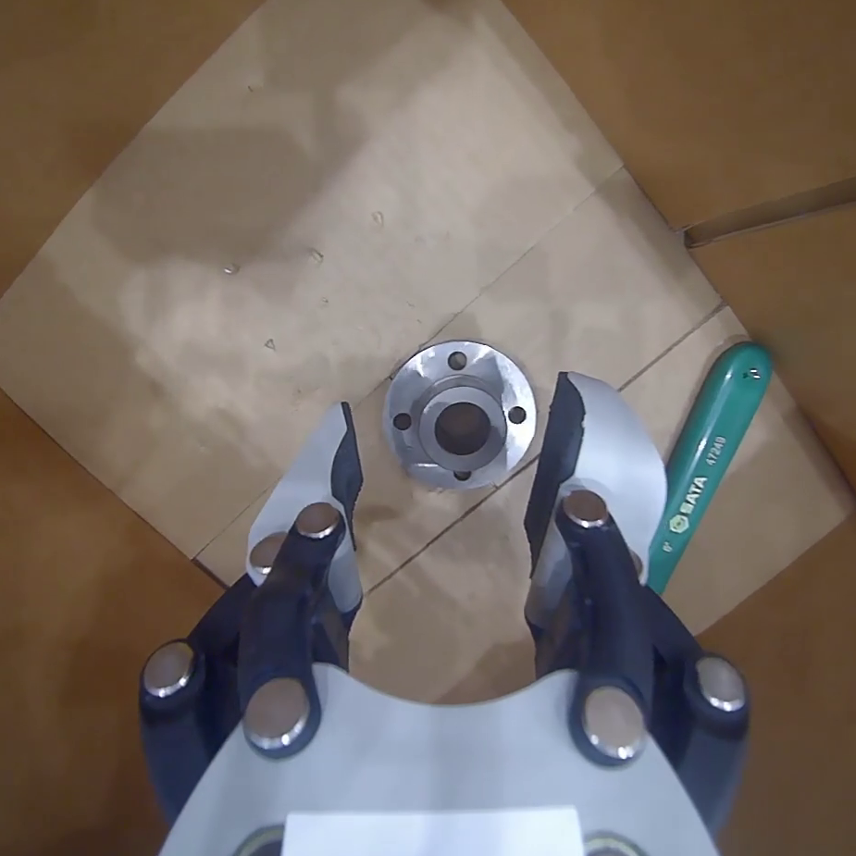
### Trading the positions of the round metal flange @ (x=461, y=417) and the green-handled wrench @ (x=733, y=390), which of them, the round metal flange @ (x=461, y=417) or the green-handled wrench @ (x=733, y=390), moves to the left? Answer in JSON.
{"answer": "the green-handled wrench"}

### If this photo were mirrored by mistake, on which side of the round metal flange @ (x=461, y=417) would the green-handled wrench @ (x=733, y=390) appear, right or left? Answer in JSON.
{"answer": "left"}

